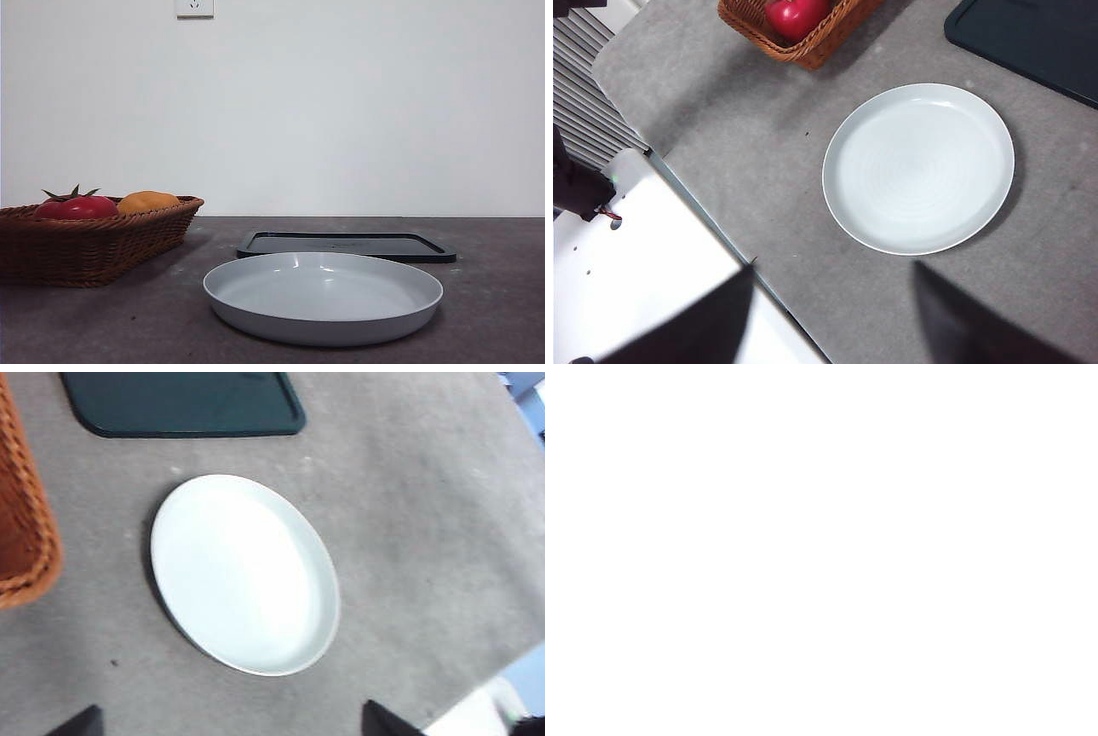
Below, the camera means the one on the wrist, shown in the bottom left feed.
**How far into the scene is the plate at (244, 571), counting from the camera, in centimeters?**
44.0

